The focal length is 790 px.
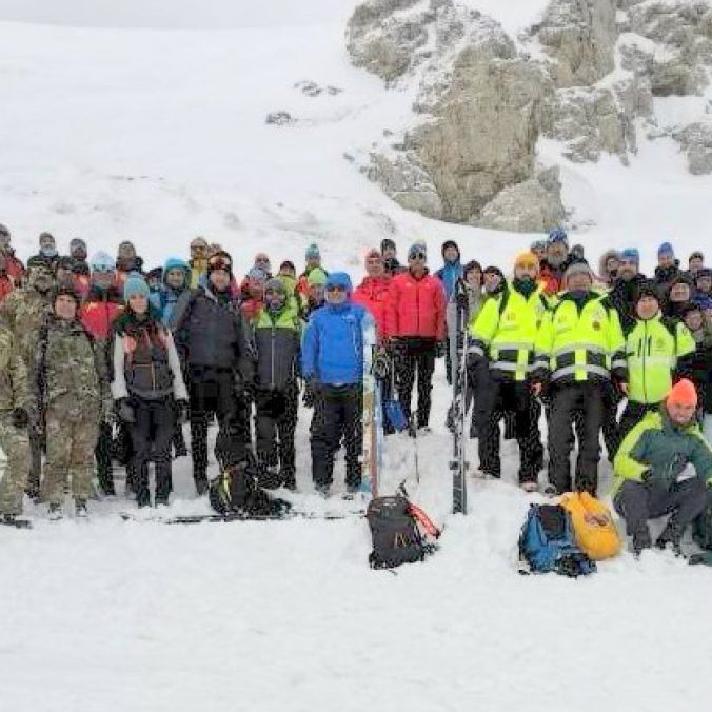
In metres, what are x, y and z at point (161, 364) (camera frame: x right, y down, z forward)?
(-1.98, 0.09, 7.95)

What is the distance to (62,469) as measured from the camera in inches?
297

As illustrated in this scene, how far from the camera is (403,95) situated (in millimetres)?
39291

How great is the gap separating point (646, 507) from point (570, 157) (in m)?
36.0

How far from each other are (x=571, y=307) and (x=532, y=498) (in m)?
1.94

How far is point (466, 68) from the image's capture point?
37019 millimetres

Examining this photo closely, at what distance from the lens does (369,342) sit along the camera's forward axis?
8.37 metres

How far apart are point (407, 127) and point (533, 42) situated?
12.5 m

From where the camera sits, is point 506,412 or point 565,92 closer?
point 506,412

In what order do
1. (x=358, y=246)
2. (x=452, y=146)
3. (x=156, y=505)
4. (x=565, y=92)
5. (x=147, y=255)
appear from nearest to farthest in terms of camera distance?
(x=156, y=505) < (x=147, y=255) < (x=358, y=246) < (x=452, y=146) < (x=565, y=92)

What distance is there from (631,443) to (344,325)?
311cm

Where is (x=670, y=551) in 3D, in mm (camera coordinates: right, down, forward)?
(2611, 1624, 6577)

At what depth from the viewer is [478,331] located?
27.7 ft

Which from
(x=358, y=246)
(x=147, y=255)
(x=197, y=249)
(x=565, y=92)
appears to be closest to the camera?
(x=197, y=249)

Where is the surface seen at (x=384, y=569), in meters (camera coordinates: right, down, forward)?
(0.23, 1.71, 6.30)

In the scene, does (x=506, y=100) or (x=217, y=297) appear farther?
(x=506, y=100)

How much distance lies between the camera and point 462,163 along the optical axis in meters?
35.3

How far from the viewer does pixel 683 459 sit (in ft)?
22.9

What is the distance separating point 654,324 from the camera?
25.6 feet

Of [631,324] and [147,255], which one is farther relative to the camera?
[147,255]

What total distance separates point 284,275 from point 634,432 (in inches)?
245

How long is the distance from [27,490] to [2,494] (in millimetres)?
992

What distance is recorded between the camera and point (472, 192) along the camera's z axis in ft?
116
